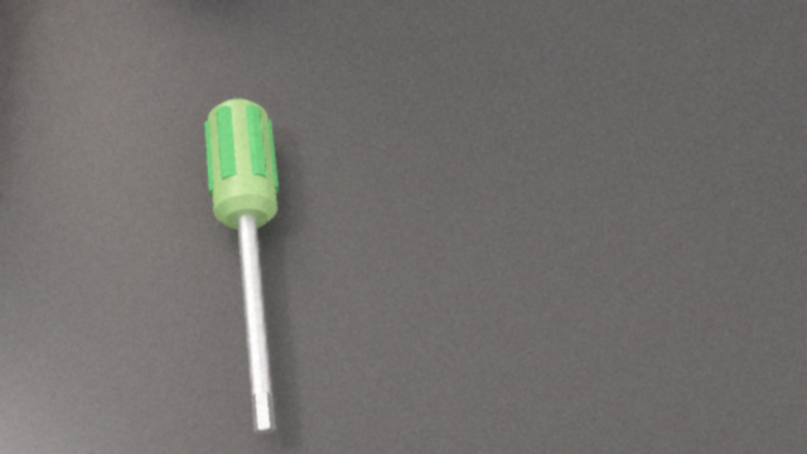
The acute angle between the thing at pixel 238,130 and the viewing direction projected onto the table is 13°.
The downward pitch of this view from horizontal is 61°.
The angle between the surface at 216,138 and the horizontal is 52°.
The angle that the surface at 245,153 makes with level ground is 9°.
